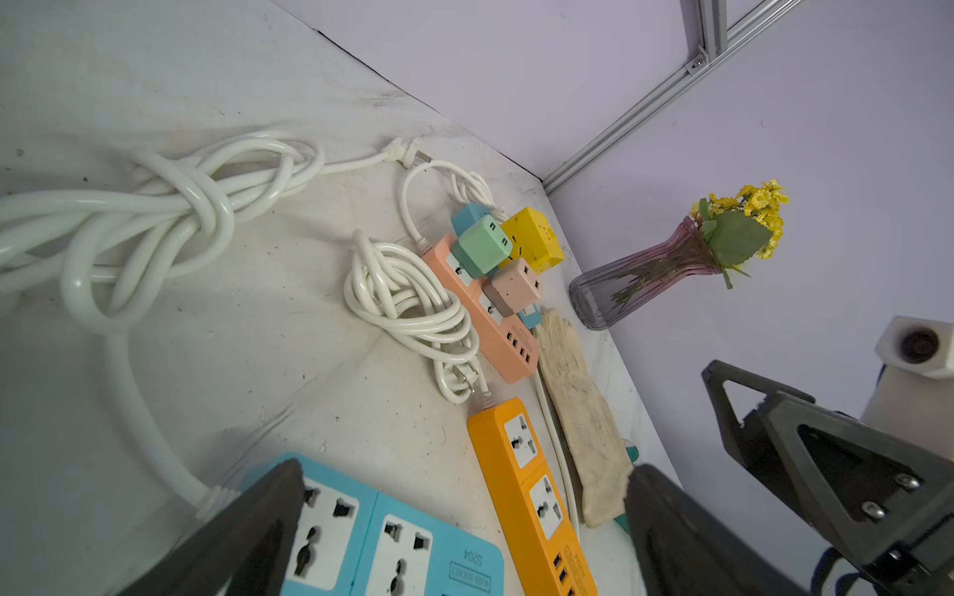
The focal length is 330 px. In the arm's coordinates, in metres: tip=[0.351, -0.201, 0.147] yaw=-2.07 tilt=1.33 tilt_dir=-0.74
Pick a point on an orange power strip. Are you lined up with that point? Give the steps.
Orange power strip: at (508, 344)
Going straight down, the gripper lands at: (310, 537)
Offset right in the picture ≈ 0.148 m
Offset up in the picture ≈ 0.166 m
Picture right, in the arm's axes = (cos(yaw), sin(yaw)) = (cos(-2.07), sin(-2.07)) = (-0.479, -0.878)
Picture up, in the arm's axes = (-sin(yaw), cos(yaw)) = (0.878, -0.479)
Move = offset right * picture right + offset up * picture up = 0.148 * (-0.479, -0.878) + 0.166 * (0.878, -0.479) = (0.075, -0.209) m
New position = tip + move = (0.351, -0.201) + (0.075, -0.209) = (0.426, -0.410) m
Distance to move = sqrt(0.075^2 + (-0.209)^2) = 0.222 m
Lined up (within 0.02 m)? 0.222 >= 0.02, so no
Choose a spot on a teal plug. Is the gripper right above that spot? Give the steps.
Teal plug: at (482, 247)
Going straight down, the gripper lands at: (310, 537)
Offset right in the picture ≈ 0.076 m
Offset up in the picture ≈ 0.217 m
Picture right, in the arm's axes = (cos(yaw), sin(yaw)) = (cos(-2.07), sin(-2.07)) = (-0.479, -0.878)
Picture up, in the arm's axes = (-sin(yaw), cos(yaw)) = (0.878, -0.479)
Move = offset right * picture right + offset up * picture up = 0.076 * (-0.479, -0.878) + 0.217 * (0.878, -0.479) = (0.154, -0.171) m
New position = tip + move = (0.351, -0.201) + (0.154, -0.171) = (0.505, -0.372) m
Distance to move = sqrt(0.154^2 + (-0.171)^2) = 0.230 m
Lined up (within 0.02 m)? 0.230 >= 0.02, so no
